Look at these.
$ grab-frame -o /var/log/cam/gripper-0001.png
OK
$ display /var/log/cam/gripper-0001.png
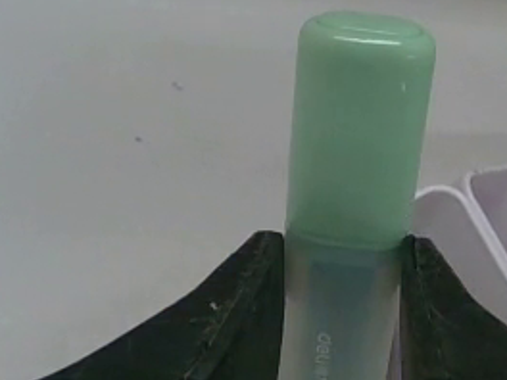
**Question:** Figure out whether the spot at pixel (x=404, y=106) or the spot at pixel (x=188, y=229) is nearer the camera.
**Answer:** spot at pixel (x=404, y=106)

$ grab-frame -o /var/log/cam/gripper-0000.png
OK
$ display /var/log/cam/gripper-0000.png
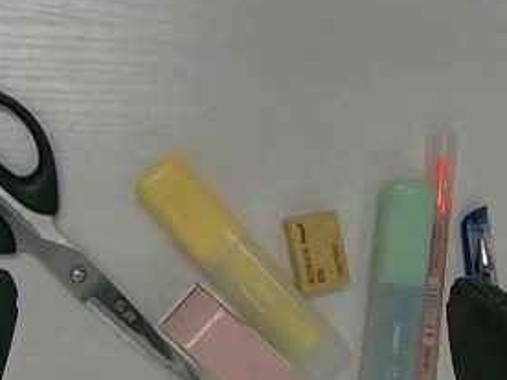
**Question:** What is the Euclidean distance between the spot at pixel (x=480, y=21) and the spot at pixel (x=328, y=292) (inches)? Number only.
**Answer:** 5.8

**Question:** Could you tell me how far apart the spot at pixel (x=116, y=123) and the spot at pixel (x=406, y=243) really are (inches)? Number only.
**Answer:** 5.3

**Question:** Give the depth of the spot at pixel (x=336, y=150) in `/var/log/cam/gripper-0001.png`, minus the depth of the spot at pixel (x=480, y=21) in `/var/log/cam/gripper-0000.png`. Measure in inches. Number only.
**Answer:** -7.9

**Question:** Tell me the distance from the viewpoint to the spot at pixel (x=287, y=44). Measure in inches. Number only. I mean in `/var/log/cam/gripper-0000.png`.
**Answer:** 12.6

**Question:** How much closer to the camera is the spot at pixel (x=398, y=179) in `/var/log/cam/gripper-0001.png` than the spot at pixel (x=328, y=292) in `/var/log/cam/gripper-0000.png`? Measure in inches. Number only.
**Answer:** 6.9

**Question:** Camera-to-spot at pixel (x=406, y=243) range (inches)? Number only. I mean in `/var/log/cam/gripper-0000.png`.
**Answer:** 12.2

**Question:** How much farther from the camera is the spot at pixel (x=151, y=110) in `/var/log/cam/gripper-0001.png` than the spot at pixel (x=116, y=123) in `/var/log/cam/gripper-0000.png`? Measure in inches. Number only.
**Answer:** 1.9

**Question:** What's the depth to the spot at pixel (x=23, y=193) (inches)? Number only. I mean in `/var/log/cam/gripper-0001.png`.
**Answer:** 12.4

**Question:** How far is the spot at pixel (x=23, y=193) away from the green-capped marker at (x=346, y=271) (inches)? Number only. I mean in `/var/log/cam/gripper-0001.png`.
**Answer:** 7.9

